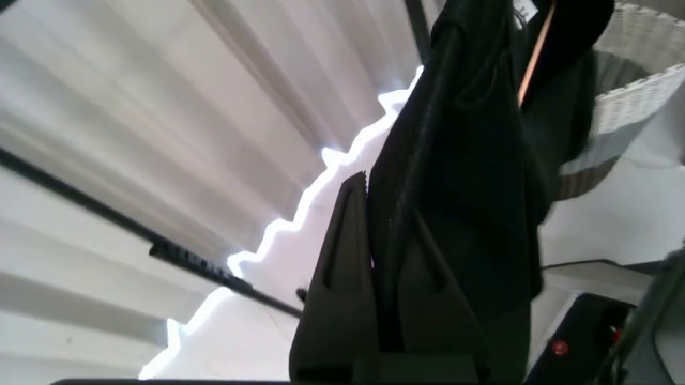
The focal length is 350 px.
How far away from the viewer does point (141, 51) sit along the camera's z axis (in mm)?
857

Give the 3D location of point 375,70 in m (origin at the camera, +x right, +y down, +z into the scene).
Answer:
(0.151, -0.487, 1.371)

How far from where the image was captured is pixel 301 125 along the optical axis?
4.189ft

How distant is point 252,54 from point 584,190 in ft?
3.58

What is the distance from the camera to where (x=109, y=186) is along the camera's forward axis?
3.192ft

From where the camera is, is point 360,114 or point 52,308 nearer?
point 52,308

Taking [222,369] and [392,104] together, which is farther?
[392,104]

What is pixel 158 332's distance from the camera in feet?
4.23

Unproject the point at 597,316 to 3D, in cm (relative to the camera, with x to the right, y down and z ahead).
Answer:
(54.5, 25.6, 71.6)

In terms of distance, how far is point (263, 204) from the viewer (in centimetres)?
131.1

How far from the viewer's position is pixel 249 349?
4.083 ft

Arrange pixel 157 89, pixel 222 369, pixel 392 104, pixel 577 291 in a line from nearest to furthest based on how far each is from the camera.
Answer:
pixel 577 291 → pixel 157 89 → pixel 222 369 → pixel 392 104

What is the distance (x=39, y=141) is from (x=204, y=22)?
495 mm

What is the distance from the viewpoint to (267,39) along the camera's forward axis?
1055 mm

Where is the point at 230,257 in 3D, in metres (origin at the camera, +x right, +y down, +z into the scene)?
(-0.418, 0.252, 1.373)

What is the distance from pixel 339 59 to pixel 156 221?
833 millimetres

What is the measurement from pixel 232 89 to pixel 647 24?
1.06 m

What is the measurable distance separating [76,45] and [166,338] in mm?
1043

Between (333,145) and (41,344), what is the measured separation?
1131mm

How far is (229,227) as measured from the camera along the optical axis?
1.29 metres

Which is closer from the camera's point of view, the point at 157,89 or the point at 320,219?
the point at 157,89

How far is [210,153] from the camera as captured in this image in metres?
1.09

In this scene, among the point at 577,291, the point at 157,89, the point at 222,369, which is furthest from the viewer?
the point at 222,369
